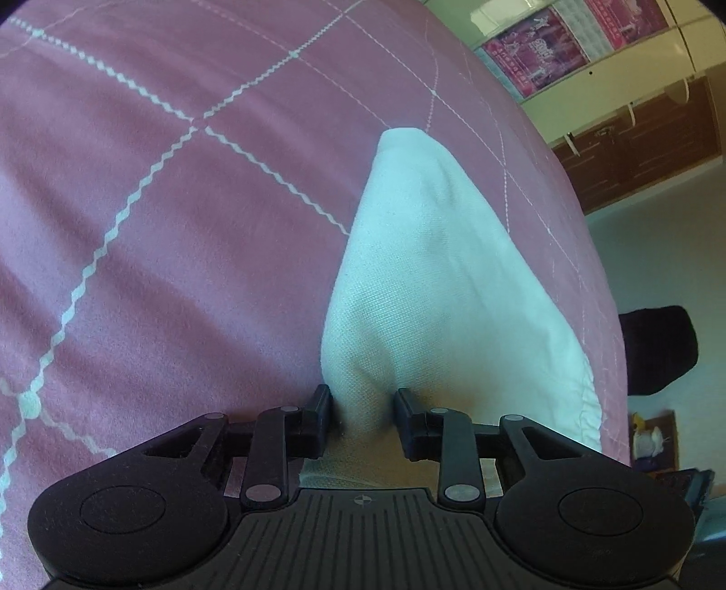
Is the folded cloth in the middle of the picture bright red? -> No, it's a pale whitish colour.
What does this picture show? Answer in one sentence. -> A black gripper is at a folded pale cloth lying on a purplish-pink cover patterned with light zigzag lines.
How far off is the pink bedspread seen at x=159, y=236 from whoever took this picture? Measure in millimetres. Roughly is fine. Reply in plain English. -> Depth: 107 millimetres.
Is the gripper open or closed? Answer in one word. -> Open
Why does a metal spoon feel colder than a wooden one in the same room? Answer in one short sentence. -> Metal conducts heat away from your hand faster than wood does.
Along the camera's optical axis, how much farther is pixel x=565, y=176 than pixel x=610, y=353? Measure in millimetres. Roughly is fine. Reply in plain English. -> It's 475 millimetres farther away.
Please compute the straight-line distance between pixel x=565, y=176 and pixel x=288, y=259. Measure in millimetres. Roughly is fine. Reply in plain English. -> approx 1385 millimetres
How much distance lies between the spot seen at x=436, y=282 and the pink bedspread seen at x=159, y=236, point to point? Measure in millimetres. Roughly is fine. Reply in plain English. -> Roughly 140 millimetres.
